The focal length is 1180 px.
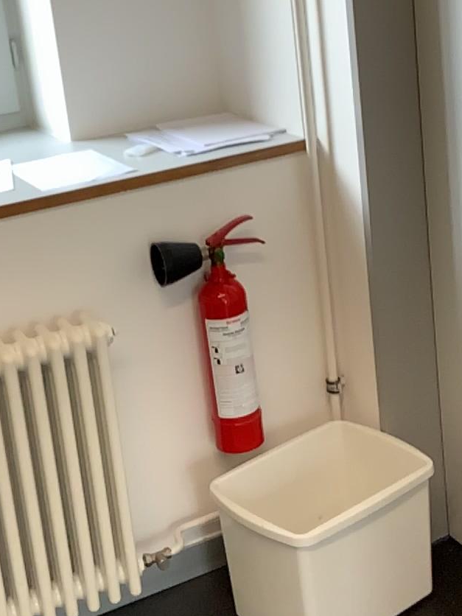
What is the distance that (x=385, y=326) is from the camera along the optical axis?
2570mm

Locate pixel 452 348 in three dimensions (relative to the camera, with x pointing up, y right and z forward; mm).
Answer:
(-87, 477, 2561)

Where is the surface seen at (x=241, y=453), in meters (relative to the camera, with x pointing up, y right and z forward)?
(-0.32, 0.03, 2.68)

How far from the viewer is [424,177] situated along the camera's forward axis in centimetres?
245

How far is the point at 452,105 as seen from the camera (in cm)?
235

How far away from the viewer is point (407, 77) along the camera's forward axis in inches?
94.0

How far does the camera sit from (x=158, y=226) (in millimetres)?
2550

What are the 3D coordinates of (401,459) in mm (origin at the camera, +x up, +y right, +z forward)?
(-333, 380, 2665)

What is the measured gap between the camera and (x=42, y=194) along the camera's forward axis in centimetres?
242

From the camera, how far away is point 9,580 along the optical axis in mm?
2461

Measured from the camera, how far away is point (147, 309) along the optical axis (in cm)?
258

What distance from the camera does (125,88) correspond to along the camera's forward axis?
2916 mm
